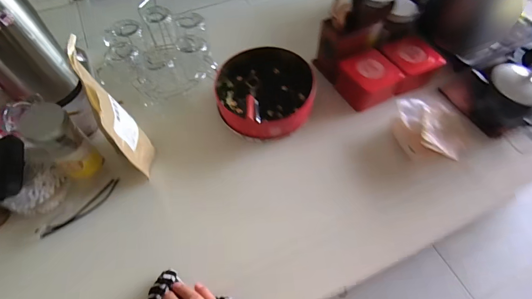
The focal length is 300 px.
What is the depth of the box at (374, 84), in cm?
60.3
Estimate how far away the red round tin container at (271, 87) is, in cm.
58.1
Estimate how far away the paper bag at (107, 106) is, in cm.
46.4
